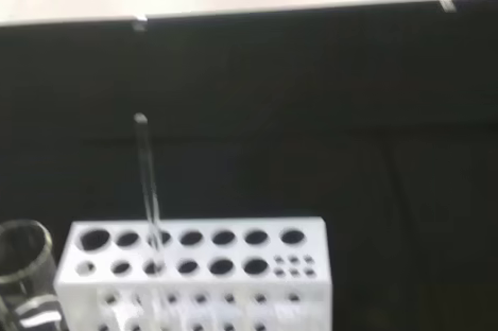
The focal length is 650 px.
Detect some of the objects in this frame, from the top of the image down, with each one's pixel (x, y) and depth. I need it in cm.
1. tablecloth clip: [140, 22], 109.0 cm
2. glass stirring rod: [144, 151], 45.7 cm

